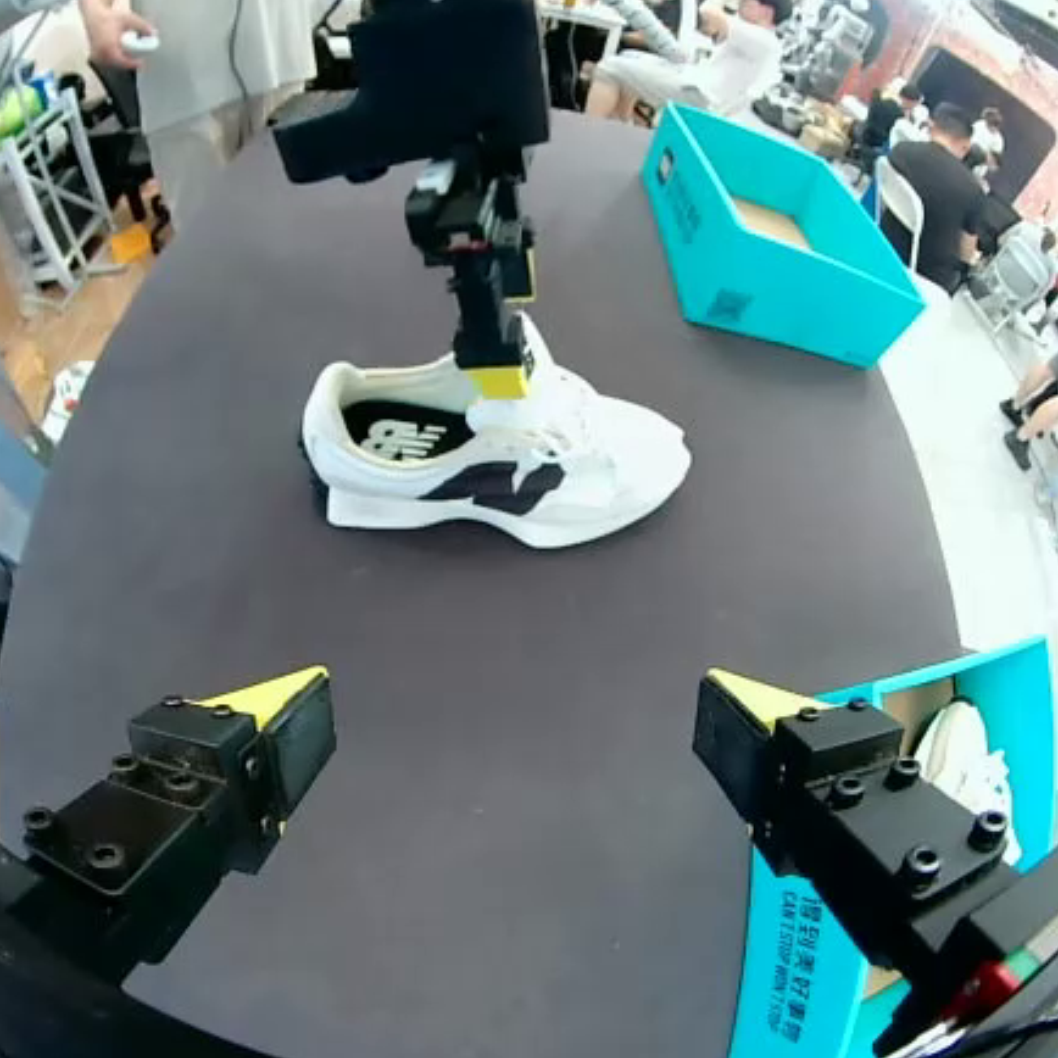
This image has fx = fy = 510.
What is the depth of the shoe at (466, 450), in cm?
38.0
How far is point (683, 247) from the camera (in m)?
0.540
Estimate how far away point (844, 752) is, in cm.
6.1
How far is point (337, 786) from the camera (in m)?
0.289
